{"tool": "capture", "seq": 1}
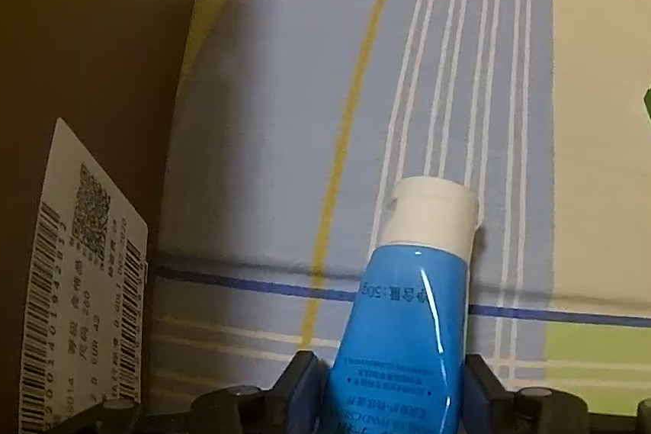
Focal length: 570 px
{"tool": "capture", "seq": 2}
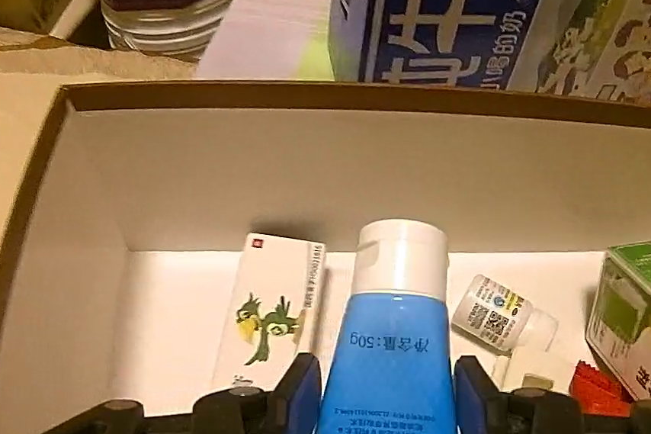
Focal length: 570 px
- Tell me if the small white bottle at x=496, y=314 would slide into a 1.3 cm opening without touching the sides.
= no
